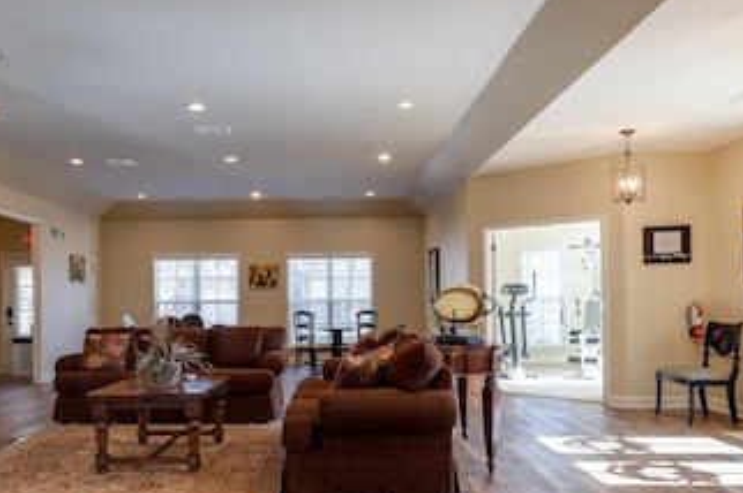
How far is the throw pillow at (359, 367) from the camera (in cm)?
402.5
